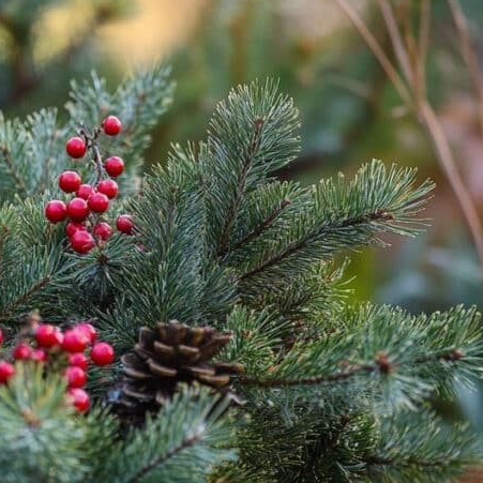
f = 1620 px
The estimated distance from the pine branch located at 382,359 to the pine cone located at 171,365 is 10.9 centimeters.
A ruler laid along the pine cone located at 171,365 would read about 6.6 centimeters.
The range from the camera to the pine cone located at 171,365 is 85.4 centimeters.
